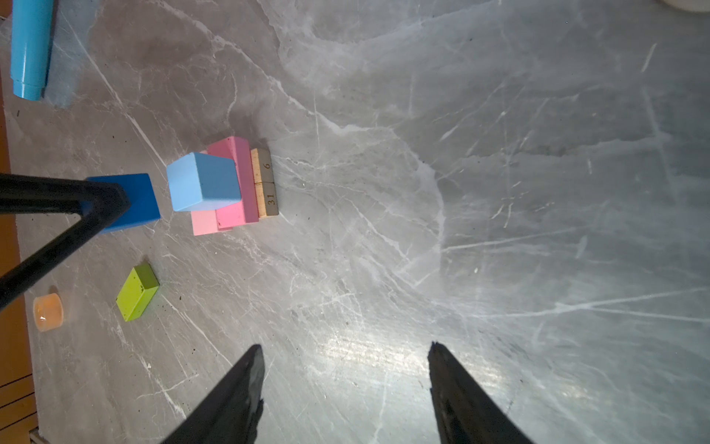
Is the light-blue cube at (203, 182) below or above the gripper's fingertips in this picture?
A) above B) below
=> A)
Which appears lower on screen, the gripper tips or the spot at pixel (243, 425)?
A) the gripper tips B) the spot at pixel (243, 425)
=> B)
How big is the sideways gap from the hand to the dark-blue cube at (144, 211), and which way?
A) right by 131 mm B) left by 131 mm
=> B)
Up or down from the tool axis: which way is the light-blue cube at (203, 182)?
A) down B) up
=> B)
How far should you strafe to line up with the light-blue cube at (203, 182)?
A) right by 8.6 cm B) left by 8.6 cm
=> B)
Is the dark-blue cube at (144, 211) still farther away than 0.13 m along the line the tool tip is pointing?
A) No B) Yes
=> A)
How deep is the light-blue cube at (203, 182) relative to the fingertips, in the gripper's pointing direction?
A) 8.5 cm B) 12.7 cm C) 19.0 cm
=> A)
